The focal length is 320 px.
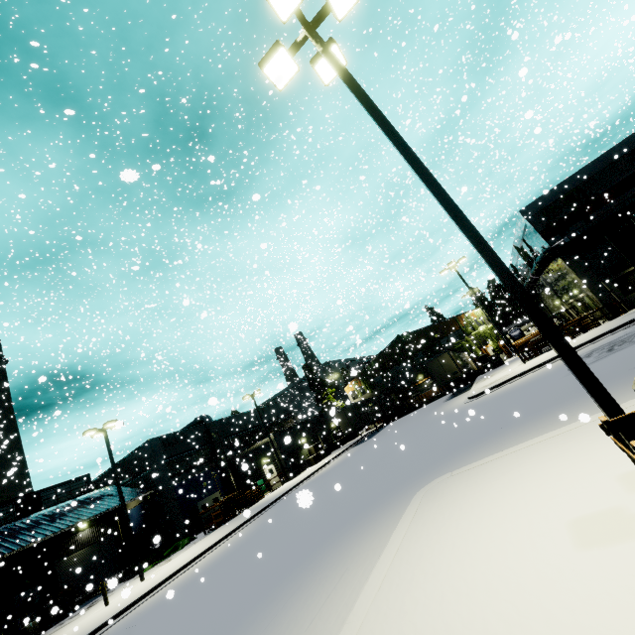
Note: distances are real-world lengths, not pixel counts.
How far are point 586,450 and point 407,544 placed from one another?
154 inches

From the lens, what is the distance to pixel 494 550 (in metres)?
4.64

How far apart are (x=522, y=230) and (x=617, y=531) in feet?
105

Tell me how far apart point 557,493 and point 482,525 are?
4.31 feet

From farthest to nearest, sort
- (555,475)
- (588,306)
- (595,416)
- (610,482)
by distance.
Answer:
1. (588,306)
2. (595,416)
3. (555,475)
4. (610,482)

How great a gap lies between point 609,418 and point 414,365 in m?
45.4

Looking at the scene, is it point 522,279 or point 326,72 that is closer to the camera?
point 326,72

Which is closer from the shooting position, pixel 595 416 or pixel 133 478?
pixel 595 416

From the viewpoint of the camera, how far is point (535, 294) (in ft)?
146

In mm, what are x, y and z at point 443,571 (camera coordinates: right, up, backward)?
(1890, -3832, -4781)

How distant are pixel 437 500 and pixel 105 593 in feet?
68.3

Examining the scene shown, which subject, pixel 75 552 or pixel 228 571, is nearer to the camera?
pixel 228 571

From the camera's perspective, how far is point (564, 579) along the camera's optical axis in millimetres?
3506

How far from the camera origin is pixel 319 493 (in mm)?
18406

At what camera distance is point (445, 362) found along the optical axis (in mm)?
31391

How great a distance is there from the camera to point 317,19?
21.4 ft

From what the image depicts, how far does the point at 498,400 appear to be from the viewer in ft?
57.5

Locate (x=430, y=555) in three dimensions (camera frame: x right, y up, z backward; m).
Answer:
(1.92, -4.05, -5.41)

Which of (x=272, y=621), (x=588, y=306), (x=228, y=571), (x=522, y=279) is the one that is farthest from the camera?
(x=522, y=279)

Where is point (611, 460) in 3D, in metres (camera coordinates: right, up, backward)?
(4.93, -2.40, -5.32)

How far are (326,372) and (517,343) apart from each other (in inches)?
1881

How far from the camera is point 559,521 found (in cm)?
451

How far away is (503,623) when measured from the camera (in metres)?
3.35
